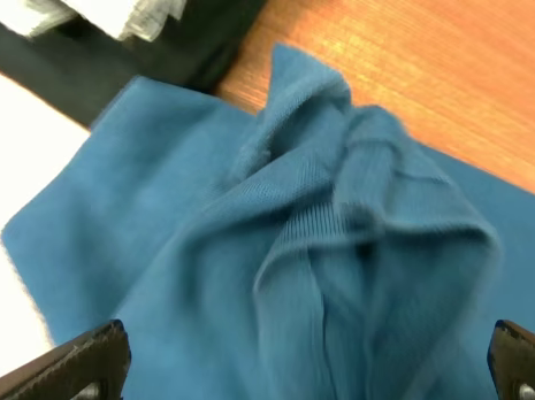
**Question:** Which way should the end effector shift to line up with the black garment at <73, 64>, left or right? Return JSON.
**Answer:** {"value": "left"}

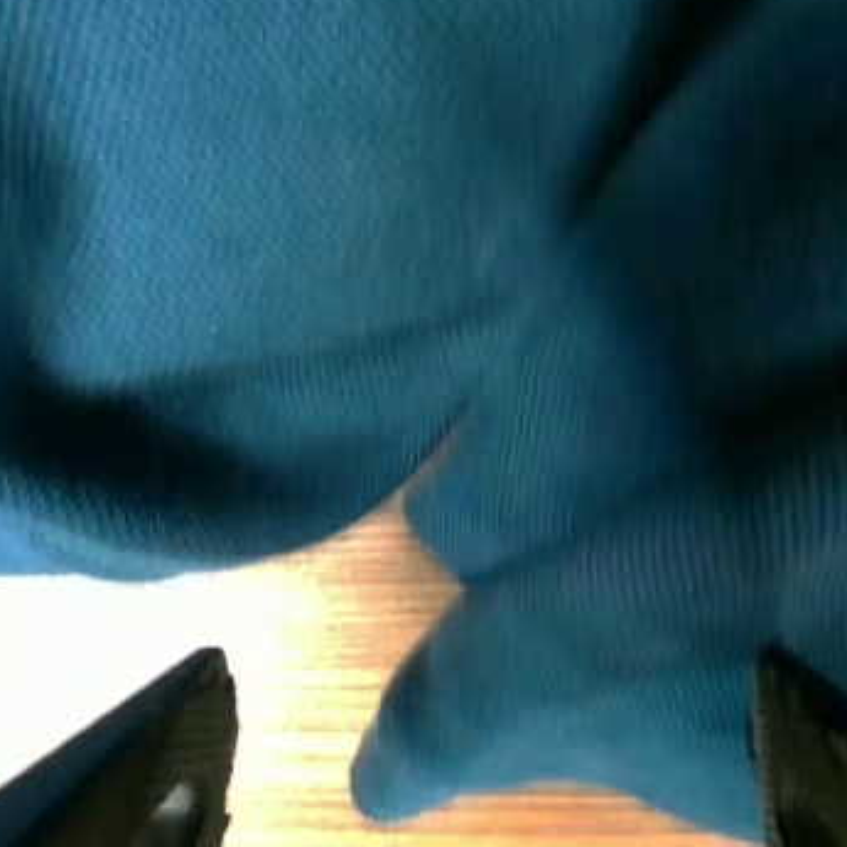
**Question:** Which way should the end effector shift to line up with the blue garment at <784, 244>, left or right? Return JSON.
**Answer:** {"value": "right"}

